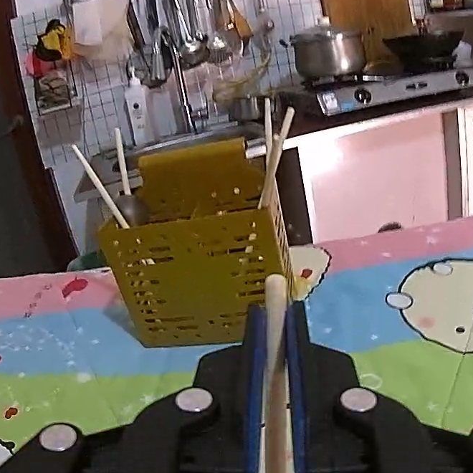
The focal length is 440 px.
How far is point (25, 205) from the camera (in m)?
1.56
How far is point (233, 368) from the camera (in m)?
0.09
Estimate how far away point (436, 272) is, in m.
0.41
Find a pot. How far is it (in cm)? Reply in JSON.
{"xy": [325, 50], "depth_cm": 137.0}
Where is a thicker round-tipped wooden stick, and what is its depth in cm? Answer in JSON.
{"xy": [276, 457], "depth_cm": 10.7}
